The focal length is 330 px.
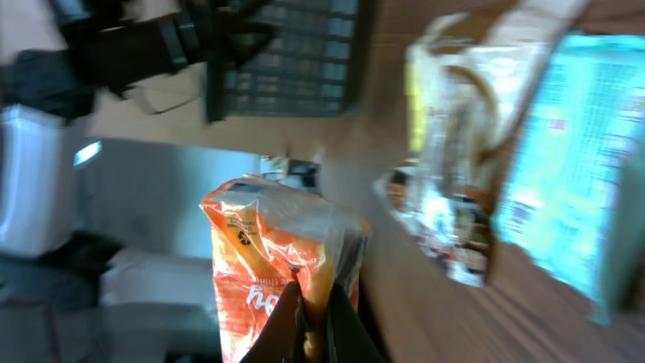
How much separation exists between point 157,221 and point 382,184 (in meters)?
3.81

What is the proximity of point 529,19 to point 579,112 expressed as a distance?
0.279 ft

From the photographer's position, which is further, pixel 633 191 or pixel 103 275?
pixel 103 275

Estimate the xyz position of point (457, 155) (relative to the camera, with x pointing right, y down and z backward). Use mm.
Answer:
(104, -18, -246)

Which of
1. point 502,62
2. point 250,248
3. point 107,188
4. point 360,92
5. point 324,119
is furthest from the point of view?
point 107,188

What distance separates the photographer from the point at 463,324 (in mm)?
263

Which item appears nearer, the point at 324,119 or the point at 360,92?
the point at 360,92

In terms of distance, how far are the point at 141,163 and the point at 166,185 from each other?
330 millimetres

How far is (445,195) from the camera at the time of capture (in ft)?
0.82

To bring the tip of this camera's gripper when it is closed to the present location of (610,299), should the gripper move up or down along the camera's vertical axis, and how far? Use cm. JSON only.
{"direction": "down", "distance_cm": 2.2}

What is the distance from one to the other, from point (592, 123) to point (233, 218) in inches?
6.40

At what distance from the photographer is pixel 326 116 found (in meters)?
0.62

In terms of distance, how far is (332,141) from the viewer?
831mm

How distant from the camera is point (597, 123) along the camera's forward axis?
0.14m

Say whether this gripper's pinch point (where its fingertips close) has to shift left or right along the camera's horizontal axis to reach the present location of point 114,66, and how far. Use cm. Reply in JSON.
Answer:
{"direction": "left", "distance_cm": 21.8}

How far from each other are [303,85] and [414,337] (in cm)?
42.7

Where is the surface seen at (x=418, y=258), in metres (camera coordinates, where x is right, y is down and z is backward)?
(0.104, 0.083, -0.345)

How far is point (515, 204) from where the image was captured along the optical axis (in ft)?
0.64

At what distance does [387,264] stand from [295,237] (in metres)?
0.35

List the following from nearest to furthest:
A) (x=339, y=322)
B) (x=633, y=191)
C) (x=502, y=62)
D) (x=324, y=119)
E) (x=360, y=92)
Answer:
(x=339, y=322) → (x=633, y=191) → (x=502, y=62) → (x=360, y=92) → (x=324, y=119)

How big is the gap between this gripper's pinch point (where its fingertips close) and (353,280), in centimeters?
1.2

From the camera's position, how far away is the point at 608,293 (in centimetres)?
15.3

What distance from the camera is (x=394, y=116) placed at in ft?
1.47

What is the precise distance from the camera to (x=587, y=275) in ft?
0.51

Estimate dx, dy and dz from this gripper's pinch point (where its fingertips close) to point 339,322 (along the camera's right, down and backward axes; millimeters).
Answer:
(4, -4, 25)

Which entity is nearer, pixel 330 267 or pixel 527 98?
pixel 330 267

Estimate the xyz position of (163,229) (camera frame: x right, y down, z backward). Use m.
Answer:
(-1.764, 0.558, -3.683)
